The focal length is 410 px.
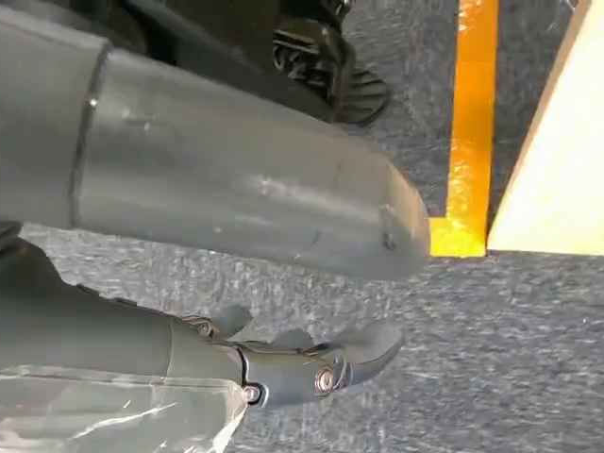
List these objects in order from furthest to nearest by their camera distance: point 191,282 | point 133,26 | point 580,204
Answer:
point 191,282 > point 580,204 > point 133,26

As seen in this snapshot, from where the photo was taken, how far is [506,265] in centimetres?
63.9

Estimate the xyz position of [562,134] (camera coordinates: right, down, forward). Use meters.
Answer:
(0.169, -0.060, 0.266)

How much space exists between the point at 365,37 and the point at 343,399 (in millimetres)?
681

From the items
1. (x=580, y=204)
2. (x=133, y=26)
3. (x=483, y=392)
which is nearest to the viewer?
(x=133, y=26)

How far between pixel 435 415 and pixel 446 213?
12.57 inches

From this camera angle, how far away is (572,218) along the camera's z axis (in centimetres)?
44.0

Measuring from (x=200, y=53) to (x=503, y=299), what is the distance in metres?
0.576

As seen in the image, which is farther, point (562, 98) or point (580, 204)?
point (580, 204)

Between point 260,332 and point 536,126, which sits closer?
point 536,126

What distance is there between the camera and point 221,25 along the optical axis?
24.3 centimetres

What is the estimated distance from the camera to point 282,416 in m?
0.694

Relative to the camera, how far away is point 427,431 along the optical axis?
619 mm

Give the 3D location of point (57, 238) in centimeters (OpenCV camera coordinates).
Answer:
(-58.2, 2.8, 95.4)

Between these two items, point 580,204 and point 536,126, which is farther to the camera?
point 580,204

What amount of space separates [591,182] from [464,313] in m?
0.352

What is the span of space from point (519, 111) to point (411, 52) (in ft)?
0.747

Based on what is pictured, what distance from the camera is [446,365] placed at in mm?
633

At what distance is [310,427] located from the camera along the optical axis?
0.674 meters

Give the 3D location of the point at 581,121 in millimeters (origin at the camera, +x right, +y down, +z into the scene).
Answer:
(168, -63, 247)

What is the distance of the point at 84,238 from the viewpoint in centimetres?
92.8

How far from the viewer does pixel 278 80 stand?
0.911 feet

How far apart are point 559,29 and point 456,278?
0.462 m
